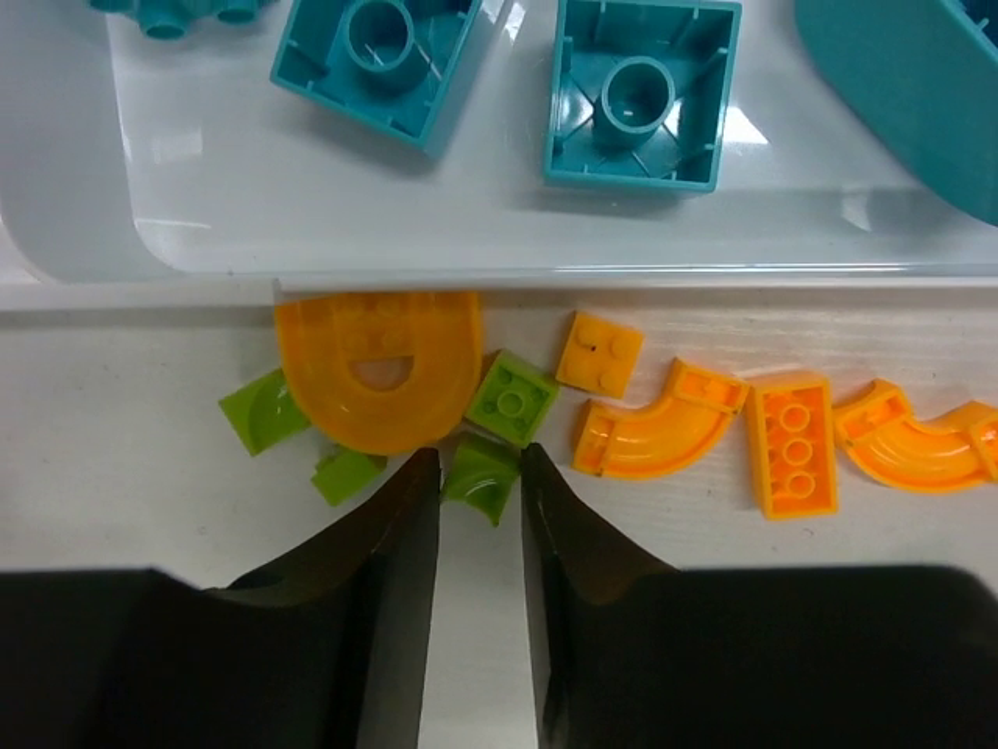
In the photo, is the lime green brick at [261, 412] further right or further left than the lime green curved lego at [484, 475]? left
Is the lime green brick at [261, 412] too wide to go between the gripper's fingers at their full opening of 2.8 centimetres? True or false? false
